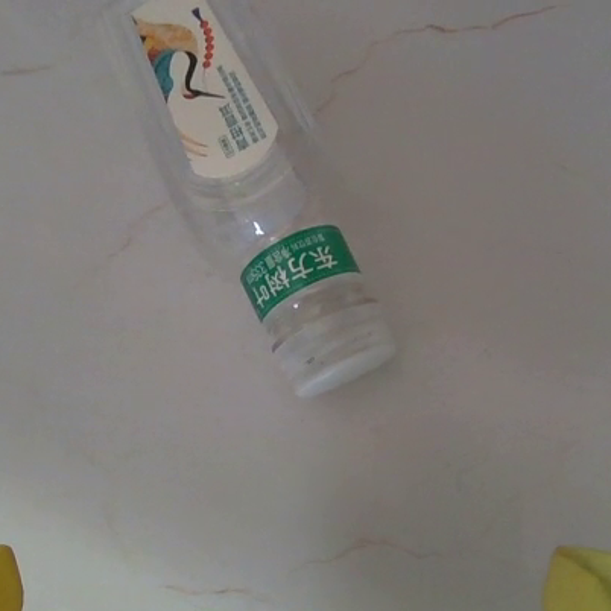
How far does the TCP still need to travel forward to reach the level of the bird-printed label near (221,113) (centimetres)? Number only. 14.7
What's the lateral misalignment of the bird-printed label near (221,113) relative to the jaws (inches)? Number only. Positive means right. -0.8
